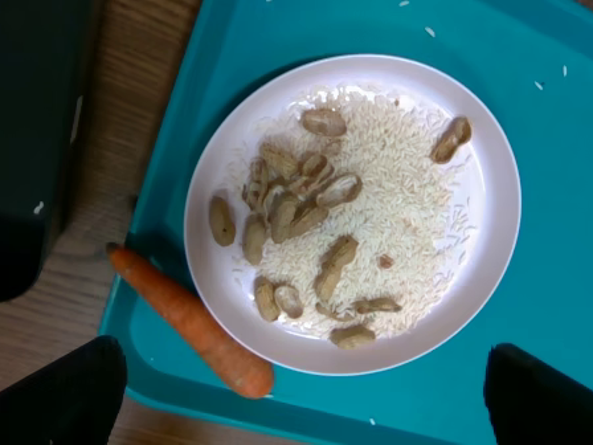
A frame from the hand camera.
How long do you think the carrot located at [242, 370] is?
It's 12.5 cm long.
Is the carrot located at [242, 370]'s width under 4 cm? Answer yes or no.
Yes.
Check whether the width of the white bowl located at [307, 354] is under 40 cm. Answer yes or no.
Yes.
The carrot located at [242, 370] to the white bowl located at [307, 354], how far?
Approximately 4.1 cm.
